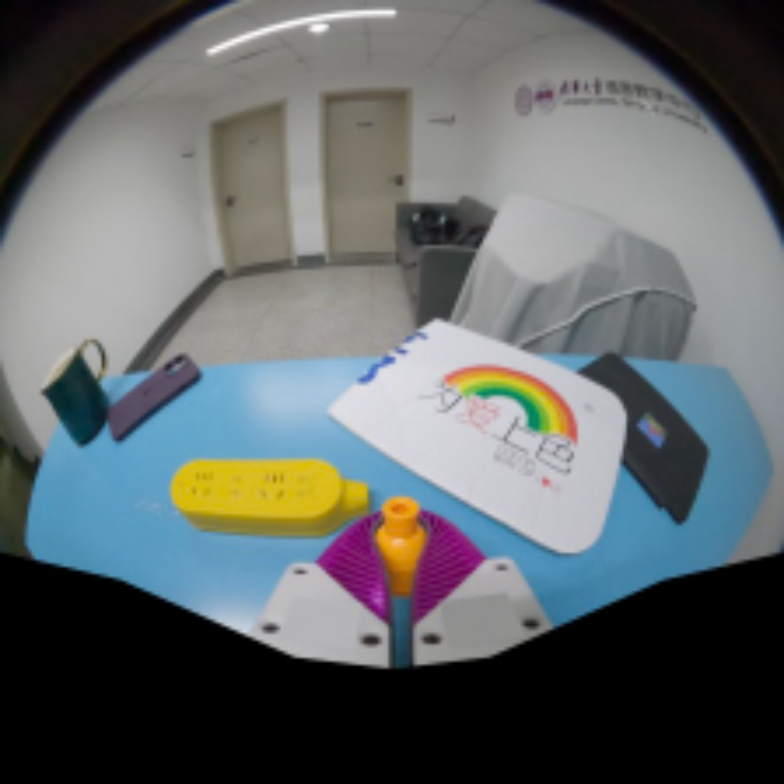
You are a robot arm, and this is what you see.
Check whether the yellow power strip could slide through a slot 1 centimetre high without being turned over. Nope.
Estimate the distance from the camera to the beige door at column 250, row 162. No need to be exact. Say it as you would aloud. Two hundred thirty-three centimetres.
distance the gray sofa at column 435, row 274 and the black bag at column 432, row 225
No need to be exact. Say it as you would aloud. One hundred two centimetres.
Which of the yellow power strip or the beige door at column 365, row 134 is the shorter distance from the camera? The yellow power strip.
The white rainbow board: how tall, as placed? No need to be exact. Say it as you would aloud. Two centimetres.
